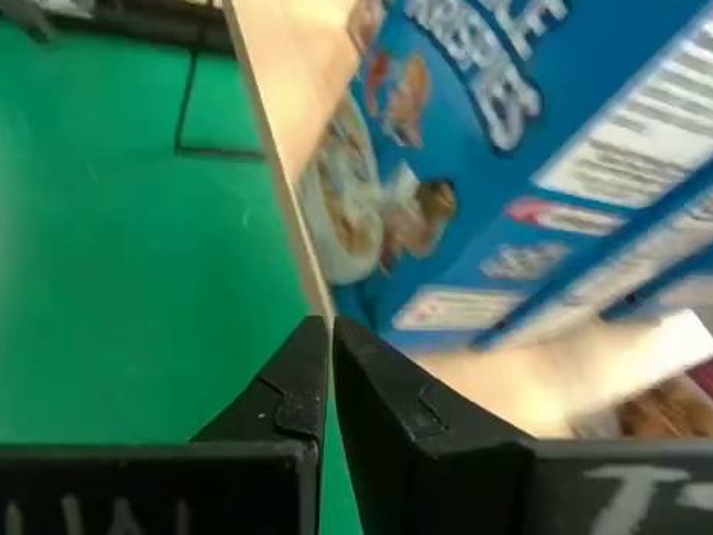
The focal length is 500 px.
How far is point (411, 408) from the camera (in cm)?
6.6
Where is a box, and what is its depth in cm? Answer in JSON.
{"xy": [532, 114], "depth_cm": 9.4}
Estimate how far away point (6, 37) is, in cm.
39.6
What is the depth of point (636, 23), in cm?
7.7
